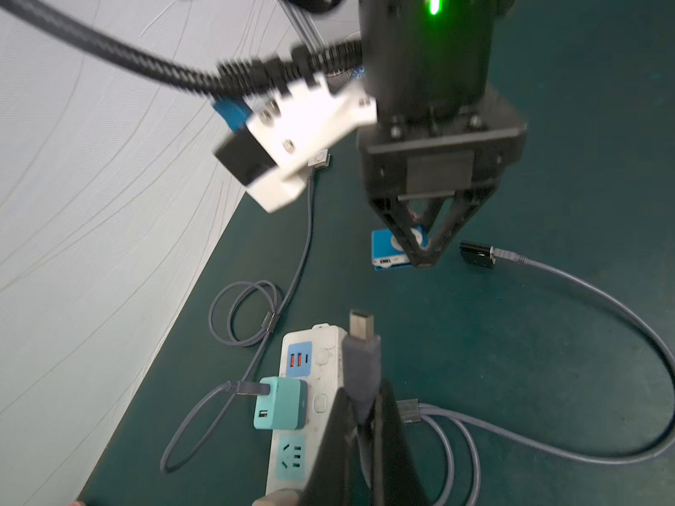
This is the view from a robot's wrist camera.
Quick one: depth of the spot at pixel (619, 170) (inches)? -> 10 in
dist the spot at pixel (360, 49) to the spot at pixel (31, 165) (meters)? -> 0.49 m
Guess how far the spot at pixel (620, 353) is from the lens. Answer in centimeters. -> 21 cm
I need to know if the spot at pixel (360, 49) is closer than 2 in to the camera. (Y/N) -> N
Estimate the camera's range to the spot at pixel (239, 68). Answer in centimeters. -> 13 cm
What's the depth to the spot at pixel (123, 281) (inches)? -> 19 in
